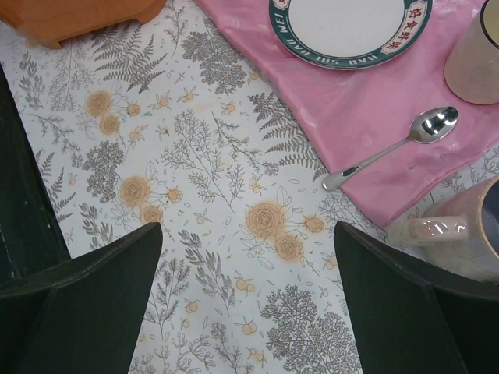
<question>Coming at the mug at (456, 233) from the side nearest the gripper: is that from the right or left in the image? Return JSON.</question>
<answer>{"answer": "left"}</answer>
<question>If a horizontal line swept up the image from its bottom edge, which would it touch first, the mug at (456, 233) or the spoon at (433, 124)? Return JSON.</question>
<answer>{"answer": "the mug"}</answer>
